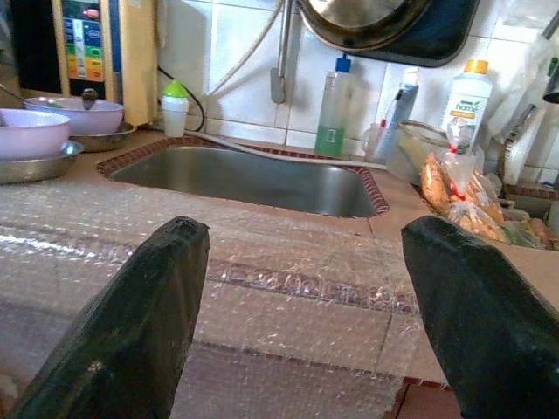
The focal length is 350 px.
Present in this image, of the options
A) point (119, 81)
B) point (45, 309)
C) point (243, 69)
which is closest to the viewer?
point (45, 309)

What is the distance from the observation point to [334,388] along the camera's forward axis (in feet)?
1.008

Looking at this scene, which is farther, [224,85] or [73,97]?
[224,85]

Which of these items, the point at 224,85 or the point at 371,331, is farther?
the point at 224,85

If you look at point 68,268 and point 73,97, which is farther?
point 73,97

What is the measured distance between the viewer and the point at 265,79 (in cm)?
76.9

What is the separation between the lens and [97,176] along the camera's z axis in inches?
17.71

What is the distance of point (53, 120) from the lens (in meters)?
0.468

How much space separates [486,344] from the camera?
6.4 cm

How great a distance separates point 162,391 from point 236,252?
238 mm

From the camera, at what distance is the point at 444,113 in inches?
27.31

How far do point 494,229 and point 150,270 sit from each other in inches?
19.19

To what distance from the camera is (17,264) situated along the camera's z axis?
0.996ft

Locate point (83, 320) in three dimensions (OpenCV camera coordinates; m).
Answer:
(-0.034, 0.020, 0.060)

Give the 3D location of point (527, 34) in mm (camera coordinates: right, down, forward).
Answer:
(485, -333, 678)

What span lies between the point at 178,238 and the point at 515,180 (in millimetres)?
783

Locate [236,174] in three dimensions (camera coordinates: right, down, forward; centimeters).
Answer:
(-9.0, -6.6, 74.5)

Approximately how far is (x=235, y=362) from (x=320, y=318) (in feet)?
0.304

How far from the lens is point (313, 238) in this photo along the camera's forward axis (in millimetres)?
354

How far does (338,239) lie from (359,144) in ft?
1.570

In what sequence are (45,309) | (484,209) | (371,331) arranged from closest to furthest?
(371,331) < (45,309) < (484,209)

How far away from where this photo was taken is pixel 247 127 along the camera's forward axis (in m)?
0.805

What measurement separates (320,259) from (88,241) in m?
0.202
